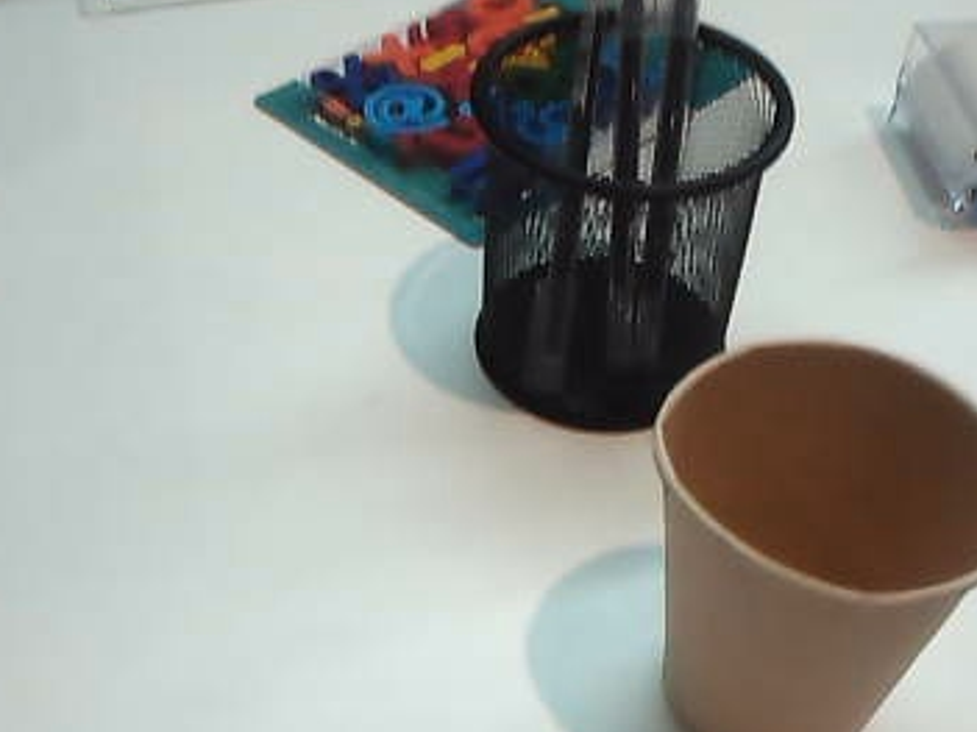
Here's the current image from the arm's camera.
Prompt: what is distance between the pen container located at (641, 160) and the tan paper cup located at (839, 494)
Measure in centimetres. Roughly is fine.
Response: Roughly 12 cm.

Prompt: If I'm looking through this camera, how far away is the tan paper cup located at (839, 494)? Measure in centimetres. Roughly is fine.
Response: Its depth is about 31 cm.

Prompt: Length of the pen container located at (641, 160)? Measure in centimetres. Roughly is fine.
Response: It measures roughly 11 cm.

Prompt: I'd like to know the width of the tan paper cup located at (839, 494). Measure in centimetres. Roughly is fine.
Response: Around 7 cm across.

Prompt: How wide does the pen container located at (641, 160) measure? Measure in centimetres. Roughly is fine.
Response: Maybe 7 cm.

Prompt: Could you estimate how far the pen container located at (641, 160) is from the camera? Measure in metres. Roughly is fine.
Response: Somewhere near 0.38 m.

